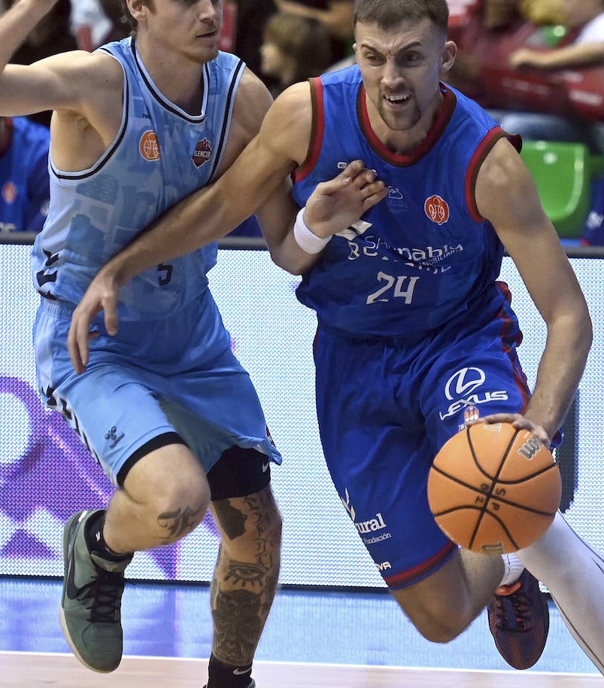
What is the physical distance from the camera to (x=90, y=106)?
791 centimetres

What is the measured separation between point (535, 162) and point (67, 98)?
7.88m

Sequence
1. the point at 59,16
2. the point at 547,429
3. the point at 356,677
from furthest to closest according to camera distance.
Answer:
1. the point at 59,16
2. the point at 356,677
3. the point at 547,429

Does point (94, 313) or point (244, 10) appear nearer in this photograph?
point (94, 313)

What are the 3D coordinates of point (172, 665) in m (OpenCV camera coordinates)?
(-0.42, 1.03, 10.50)

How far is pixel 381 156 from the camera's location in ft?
25.5

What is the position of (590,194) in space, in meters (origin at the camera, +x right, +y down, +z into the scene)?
(1.39, -0.72, 15.74)

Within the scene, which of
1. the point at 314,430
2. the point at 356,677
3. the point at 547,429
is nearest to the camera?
the point at 547,429

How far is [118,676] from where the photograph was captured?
10.2 meters

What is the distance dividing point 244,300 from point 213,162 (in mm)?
4210

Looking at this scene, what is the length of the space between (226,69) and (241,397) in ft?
2.76

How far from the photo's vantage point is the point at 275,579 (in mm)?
8677

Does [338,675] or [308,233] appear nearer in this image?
[308,233]

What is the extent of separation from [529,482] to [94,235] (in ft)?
5.46

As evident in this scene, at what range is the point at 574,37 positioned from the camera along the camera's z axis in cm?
1600

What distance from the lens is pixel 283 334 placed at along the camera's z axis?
40.9ft

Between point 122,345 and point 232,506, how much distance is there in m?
0.54

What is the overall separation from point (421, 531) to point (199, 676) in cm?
231

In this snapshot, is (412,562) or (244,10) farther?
(244,10)

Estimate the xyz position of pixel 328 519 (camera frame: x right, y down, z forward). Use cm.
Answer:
(10, 67, 1245)

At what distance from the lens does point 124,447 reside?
25.4 feet

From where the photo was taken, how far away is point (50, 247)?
8299 mm

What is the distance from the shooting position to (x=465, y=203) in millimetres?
7639
